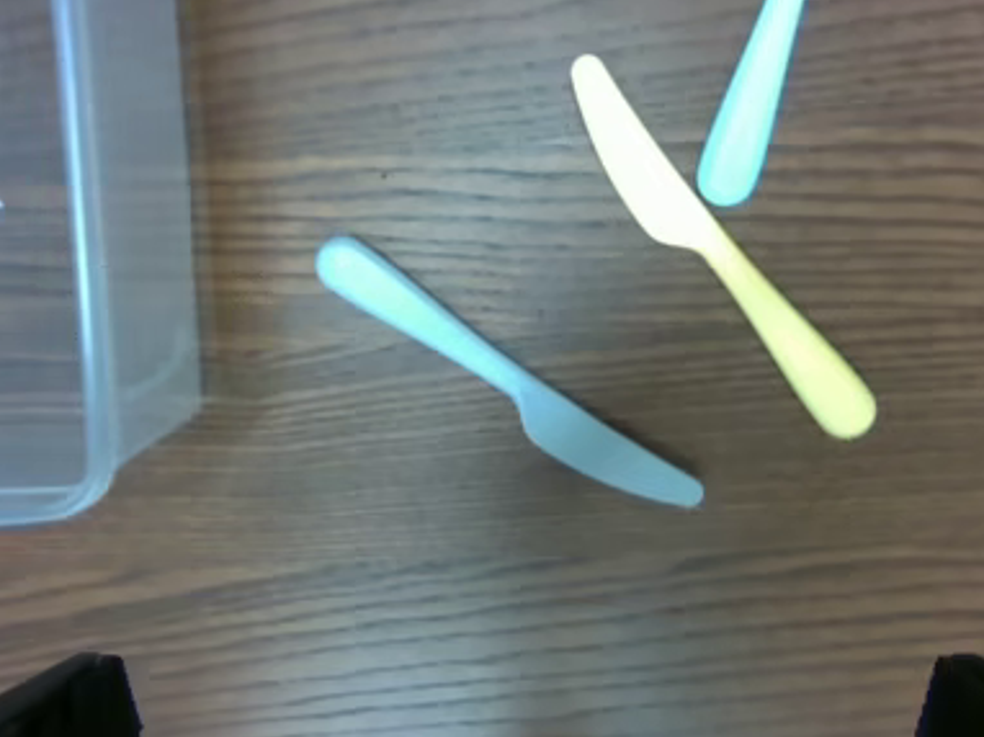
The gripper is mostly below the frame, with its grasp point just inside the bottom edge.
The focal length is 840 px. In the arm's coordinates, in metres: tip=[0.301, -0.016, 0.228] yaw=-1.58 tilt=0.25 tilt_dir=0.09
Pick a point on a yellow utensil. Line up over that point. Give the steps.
Yellow utensil: at (665, 207)
Where the gripper would land: (531, 379)
Gap right in the picture: about 0.049 m
Gap up in the picture: about 0.065 m
Picture right, in the arm's axes = (cos(yaw), sin(yaw)) = (cos(-1.58), sin(-1.58)) = (-0.009, -1.000)
Picture up, in the arm's axes = (-sin(yaw), cos(yaw)) = (1.000, -0.009)
Move = gap right * picture right + gap up * picture up = 0.049 * (-0.009, -1.000) + 0.065 * (1.000, -0.009) = (0.065, -0.050) m
Goal = tip + move = (0.301, -0.016) + (0.065, -0.050) = (0.366, -0.066) m
Length of the move = sqrt(0.065^2 + (-0.050)^2) = 0.082 m
Lined up to begin with (within 0.02 m)? 0.082 >= 0.02, so no
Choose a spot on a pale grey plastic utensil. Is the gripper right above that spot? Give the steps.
Pale grey plastic utensil: at (361, 277)
Where the gripper would land: (531, 379)
Gap right in the picture: about -0.065 m
Gap up in the picture: about 0.039 m
Picture right, in the arm's axes = (cos(yaw), sin(yaw)) = (cos(-1.58), sin(-1.58)) = (-0.009, -1.000)
Picture up, in the arm's axes = (-sin(yaw), cos(yaw)) = (1.000, -0.009)
Move = gap right * picture right + gap up * picture up = -0.065 * (-0.009, -1.000) + 0.039 * (1.000, -0.009) = (0.040, 0.065) m
Goal = tip + move = (0.301, -0.016) + (0.040, 0.065) = (0.341, 0.049) m
Length of the move = sqrt(0.040^2 + 0.065^2) = 0.076 m
Lined up (within 0.02 m)? 0.076 >= 0.02, so no
